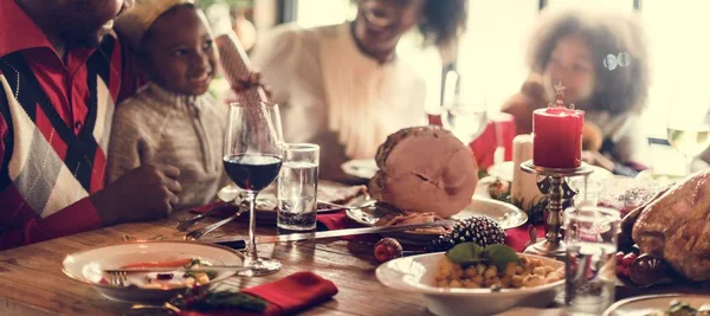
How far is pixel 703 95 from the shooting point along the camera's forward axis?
6.79 feet

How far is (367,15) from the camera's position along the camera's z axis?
3.63m

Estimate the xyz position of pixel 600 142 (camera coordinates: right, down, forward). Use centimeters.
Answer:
(83, -5, 340)

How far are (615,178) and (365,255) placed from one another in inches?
25.5

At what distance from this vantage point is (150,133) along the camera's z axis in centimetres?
236

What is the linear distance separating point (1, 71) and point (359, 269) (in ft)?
3.30

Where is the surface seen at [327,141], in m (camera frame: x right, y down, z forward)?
(-0.10, -0.06, 3.72)

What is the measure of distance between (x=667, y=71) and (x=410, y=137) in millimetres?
3036

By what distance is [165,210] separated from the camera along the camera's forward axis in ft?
6.02

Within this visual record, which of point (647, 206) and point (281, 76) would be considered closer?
point (647, 206)

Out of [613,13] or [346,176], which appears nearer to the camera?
[346,176]

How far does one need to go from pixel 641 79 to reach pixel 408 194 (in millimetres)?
2150

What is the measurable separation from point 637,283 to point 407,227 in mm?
376

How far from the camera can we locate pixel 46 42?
2.13m

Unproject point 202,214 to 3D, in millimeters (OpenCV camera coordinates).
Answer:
(-263, 98, 1734)

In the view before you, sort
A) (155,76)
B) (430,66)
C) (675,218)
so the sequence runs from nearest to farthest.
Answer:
(675,218)
(155,76)
(430,66)

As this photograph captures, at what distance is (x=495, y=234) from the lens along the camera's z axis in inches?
59.9

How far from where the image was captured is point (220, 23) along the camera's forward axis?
16.0 feet

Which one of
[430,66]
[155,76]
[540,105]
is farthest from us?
[430,66]

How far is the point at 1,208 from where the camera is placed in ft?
6.88

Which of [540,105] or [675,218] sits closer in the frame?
[675,218]

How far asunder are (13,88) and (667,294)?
141cm

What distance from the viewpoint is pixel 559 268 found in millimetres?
1325
